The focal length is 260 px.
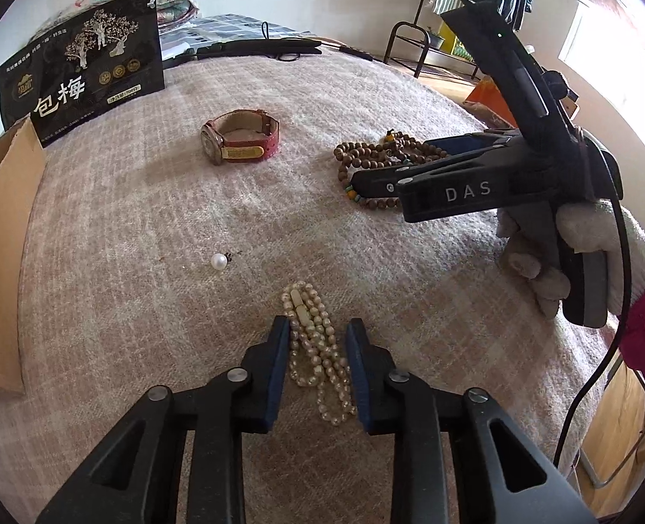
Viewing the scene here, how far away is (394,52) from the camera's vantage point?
160.7 cm

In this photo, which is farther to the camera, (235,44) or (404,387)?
(235,44)

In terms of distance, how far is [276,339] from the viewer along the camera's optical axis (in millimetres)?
100

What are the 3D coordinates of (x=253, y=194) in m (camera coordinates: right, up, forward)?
(-0.043, 0.042, 0.157)

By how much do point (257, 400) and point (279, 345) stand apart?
3.0cm

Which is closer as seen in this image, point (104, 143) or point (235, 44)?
point (104, 143)

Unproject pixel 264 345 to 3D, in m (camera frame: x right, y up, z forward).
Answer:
(-0.022, -0.032, 0.096)

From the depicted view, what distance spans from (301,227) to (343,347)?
0.071 m

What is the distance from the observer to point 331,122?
218mm

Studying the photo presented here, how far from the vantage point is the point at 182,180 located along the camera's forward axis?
155mm

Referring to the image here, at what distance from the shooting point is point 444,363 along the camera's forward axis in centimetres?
12.1

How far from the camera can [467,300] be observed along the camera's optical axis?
0.470 feet

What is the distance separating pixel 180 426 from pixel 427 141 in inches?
10.33

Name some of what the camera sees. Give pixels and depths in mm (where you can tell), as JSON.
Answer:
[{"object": "black printed bag", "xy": [86, 73]}, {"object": "pink checked blanket", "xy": [142, 330], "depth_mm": 103}, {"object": "cream pearl strand", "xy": [314, 343]}, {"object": "red-strapped watch", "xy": [241, 137]}, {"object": "beads", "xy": [366, 152], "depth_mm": 192}, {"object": "single pearl earring", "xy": [218, 260], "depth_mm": 126}]

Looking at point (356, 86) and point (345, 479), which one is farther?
point (356, 86)

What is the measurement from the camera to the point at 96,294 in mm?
105

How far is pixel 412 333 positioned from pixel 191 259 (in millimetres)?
122

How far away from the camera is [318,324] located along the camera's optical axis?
12.1 cm
